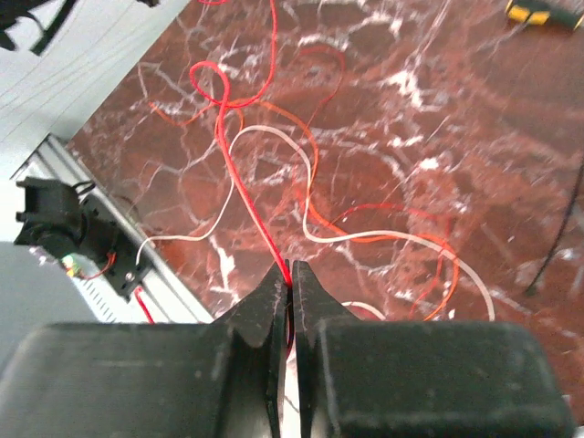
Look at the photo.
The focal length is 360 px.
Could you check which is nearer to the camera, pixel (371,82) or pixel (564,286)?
pixel (564,286)
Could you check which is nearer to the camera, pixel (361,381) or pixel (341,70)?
pixel (361,381)
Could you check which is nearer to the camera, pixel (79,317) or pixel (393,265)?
pixel (393,265)
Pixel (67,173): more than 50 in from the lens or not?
Nope.
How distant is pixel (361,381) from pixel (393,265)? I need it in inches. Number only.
15.8
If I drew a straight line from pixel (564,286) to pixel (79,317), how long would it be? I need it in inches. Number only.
24.7
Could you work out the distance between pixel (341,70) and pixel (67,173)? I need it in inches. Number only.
20.5
